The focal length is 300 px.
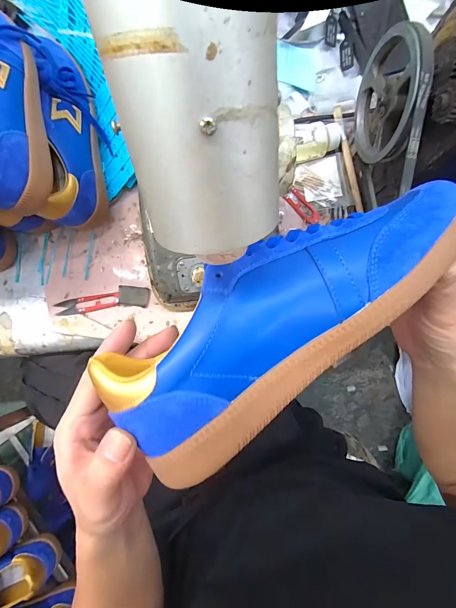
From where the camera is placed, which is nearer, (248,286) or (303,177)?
(248,286)

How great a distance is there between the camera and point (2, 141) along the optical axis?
286 millimetres

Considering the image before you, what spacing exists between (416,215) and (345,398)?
3.679 ft

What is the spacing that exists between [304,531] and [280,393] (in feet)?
0.74

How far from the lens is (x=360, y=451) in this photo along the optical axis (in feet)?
2.65

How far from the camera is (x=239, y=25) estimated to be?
79 mm

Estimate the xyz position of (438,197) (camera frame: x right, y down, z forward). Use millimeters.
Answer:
(120, -60, 171)

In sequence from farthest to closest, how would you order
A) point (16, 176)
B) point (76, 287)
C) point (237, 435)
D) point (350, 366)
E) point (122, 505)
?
point (350, 366)
point (76, 287)
point (16, 176)
point (122, 505)
point (237, 435)

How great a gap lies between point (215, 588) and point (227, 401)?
268 millimetres

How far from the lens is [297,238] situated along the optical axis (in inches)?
7.09

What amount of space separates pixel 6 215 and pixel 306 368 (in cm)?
40.9

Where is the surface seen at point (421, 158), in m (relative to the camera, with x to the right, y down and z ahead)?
(0.218, -0.164, 0.339)

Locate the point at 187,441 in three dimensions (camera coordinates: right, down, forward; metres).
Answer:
(-0.022, 0.074, 0.163)

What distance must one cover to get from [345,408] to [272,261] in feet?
3.74

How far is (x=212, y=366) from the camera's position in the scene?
6.38 inches

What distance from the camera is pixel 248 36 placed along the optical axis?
8.2 centimetres

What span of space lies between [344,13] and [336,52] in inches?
2.64

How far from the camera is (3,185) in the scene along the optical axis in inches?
11.51

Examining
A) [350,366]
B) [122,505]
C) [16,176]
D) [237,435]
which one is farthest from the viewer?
[350,366]

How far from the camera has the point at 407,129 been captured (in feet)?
0.93

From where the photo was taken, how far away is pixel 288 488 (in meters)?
0.35

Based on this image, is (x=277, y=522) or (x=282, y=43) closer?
(x=277, y=522)

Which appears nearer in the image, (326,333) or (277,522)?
(326,333)
